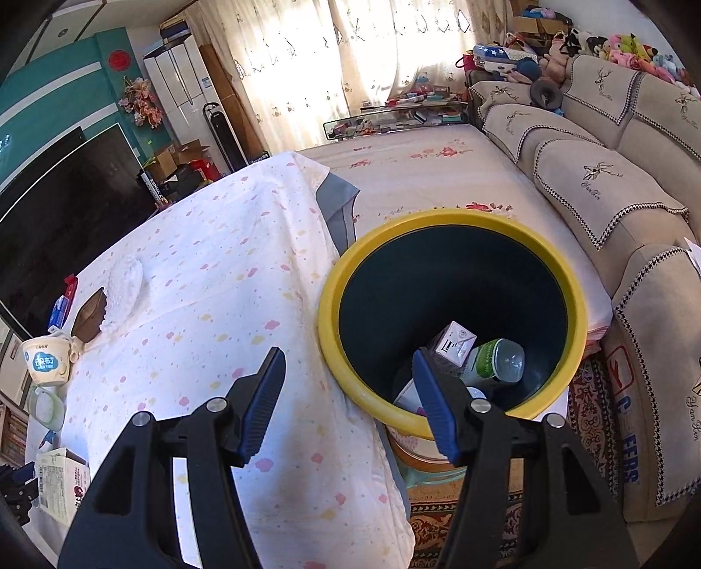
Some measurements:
What distance separates the point at x=289, y=465 from the camera? (in centimeters) Reply in plain English.
About 10.8 centimeters from the camera.
What distance separates the point at x=536, y=298 from the camera? (in centimeters) Reply in plain English.
About 22.5 centimeters from the camera.
What distance separates the point at x=133, y=193 from the camera? (in centimeters) Reply in plain English.
About 144.5 centimeters from the camera.
What distance separates the point at x=408, y=460 from the camera? (in centimeters) Reply in plain English.
About 38.9 centimeters from the camera.
What distance separates the point at x=480, y=230 from the camera? (in centimeters) Reply in plain English.
About 26.3 centimeters from the camera.
What distance separates the point at x=176, y=290 from the camera? (in centimeters) Reply in plain English.
About 23.0 centimeters from the camera.
Judging from the image, how far is the point at x=536, y=298 from the point at x=133, y=193? (in centimeters) Reply in plain English.
Roughly 227.5 centimeters in a straight line.
What's the distance from my viewpoint to the point at x=294, y=411? (in centimeters) Reply in plain English.
Estimated at 12.9 centimeters.
